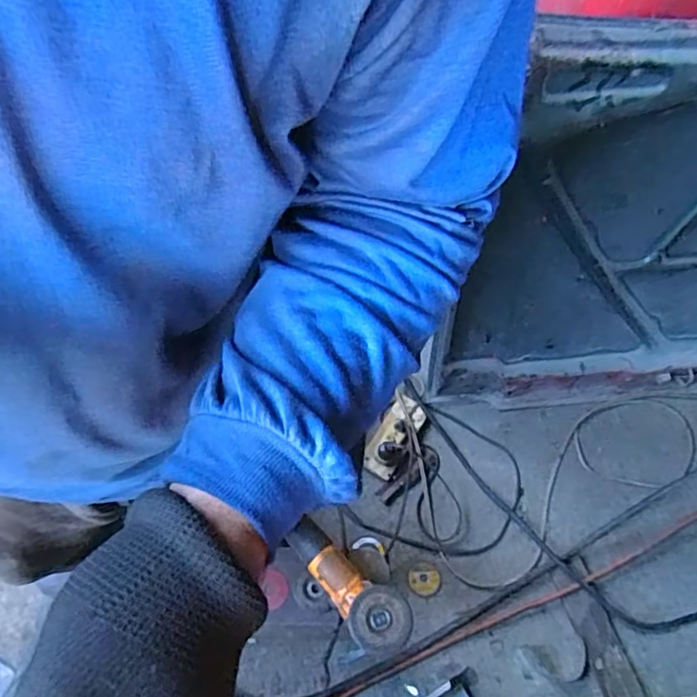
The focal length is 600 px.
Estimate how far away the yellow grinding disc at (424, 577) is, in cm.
124.9
